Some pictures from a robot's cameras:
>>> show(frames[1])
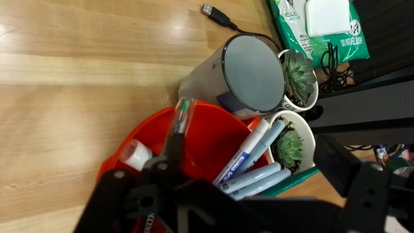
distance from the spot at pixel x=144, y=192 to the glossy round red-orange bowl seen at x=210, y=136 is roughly 118 millimeters
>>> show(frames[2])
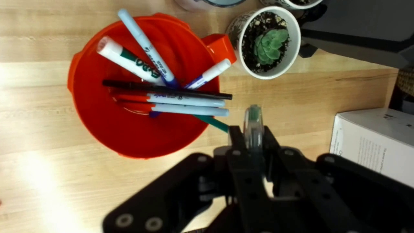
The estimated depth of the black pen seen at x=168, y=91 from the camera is 257 millimeters.
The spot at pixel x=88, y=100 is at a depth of 228 millimeters.
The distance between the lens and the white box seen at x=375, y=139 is 355 millimeters.
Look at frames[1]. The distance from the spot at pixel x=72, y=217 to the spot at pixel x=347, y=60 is 518 millimeters.
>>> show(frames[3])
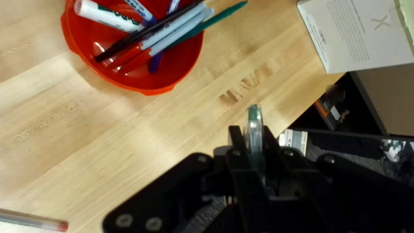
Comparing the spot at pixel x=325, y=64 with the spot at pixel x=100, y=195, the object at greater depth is the spot at pixel x=325, y=64.
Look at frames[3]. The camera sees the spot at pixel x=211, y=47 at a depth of 375 millimeters.
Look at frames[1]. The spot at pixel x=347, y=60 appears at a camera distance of 475 millimeters.
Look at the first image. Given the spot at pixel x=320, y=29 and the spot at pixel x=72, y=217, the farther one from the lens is the spot at pixel x=320, y=29.
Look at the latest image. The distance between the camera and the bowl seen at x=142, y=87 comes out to 256 millimeters.
